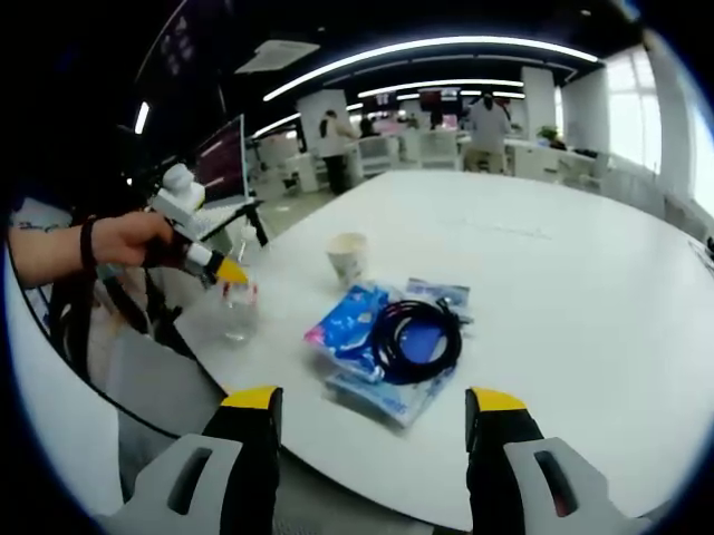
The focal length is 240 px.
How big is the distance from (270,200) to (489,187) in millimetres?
4227

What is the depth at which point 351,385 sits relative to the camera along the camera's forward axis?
233 millimetres

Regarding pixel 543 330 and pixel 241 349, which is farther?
pixel 241 349

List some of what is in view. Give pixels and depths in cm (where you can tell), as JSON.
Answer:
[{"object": "cup", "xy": [347, 258], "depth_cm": 35.7}, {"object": "bottle", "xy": [237, 311]}, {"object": "table", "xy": [580, 268]}]

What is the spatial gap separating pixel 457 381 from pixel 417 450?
0.09 m

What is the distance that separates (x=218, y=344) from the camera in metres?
0.35

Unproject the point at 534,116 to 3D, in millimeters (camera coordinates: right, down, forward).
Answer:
(3700, -3575, 3281)

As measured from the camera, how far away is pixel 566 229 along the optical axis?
0.45 m

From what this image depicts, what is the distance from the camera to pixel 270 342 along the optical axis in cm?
33.8

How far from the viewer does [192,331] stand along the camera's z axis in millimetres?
388

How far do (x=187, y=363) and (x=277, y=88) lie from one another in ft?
17.34

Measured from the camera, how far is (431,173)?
1.02 metres

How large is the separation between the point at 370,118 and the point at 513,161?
79.63 inches

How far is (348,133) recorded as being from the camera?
9.329 ft

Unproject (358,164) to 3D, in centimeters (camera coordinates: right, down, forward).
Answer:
(-12.2, -147.4, 281.6)

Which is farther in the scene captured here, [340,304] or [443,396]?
[340,304]

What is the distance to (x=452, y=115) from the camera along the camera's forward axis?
2.50m

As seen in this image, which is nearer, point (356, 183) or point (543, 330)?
point (543, 330)
